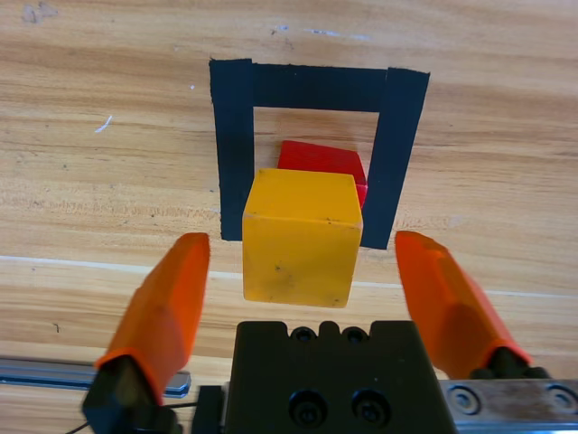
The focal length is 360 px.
range to the spot at pixel (55, 16)	0.16 meters
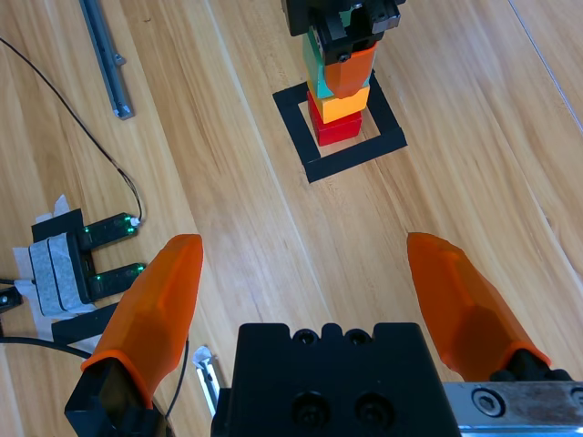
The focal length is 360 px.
range to the spot at pixel (503, 341)	0.09 meters
